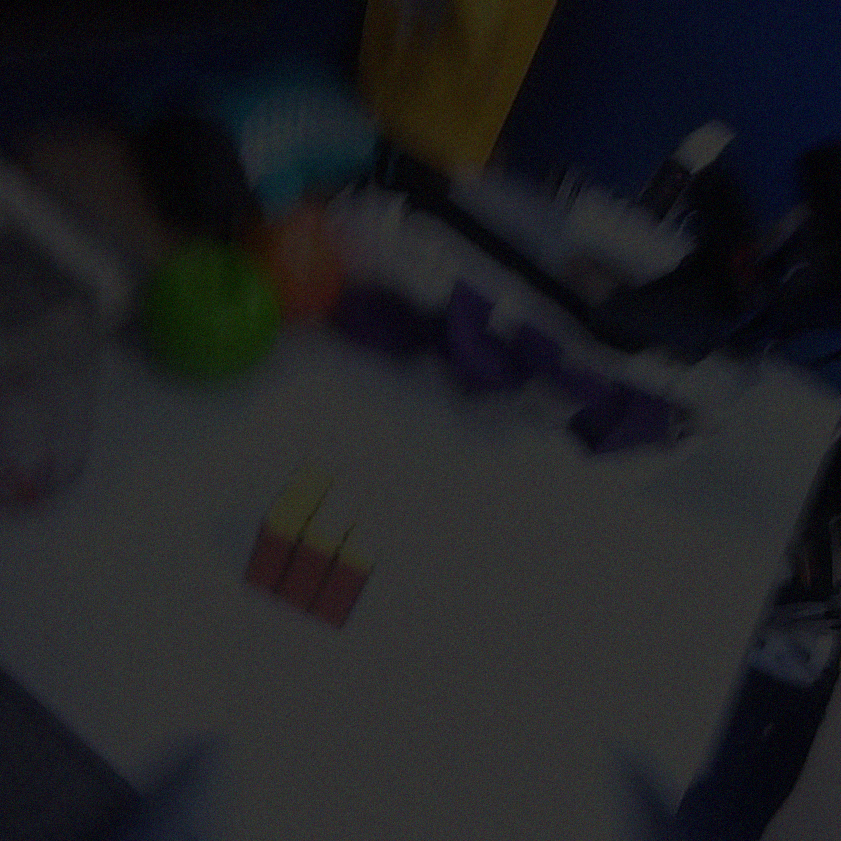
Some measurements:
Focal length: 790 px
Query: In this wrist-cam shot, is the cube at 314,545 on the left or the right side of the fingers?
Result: left
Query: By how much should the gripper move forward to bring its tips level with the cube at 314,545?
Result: 23.1 centimeters
